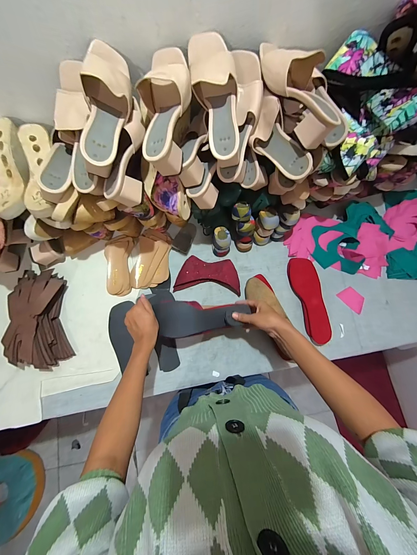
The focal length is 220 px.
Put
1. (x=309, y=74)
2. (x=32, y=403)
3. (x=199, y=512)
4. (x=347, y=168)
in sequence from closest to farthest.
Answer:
(x=199, y=512), (x=309, y=74), (x=347, y=168), (x=32, y=403)

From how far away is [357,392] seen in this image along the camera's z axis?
358 mm

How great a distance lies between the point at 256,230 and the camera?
669 millimetres

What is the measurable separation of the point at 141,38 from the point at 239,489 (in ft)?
2.223

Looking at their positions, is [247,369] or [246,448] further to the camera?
[247,369]

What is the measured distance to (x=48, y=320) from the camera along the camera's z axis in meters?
0.597

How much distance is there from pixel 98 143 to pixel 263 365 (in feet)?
2.095

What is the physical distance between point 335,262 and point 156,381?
627mm

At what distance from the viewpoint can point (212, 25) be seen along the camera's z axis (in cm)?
41.2

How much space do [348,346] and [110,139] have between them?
0.763 meters

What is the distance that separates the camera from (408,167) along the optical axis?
0.600 metres

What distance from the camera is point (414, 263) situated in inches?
26.96

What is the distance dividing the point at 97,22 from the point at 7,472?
1.781m

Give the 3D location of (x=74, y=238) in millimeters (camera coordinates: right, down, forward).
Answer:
(-377, -111, 631)

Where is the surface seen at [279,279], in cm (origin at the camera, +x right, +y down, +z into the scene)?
(21.6, 0.7, 67.9)

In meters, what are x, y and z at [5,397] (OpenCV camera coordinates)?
(-0.519, 0.307, 0.572)

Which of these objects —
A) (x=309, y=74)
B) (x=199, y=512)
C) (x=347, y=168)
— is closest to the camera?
(x=199, y=512)

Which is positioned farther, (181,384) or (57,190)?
(181,384)

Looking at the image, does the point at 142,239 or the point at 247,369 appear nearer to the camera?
the point at 247,369

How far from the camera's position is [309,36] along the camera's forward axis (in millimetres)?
460

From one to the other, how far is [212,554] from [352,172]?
664mm

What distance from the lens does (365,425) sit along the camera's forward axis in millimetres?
332

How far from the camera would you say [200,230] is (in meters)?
0.704
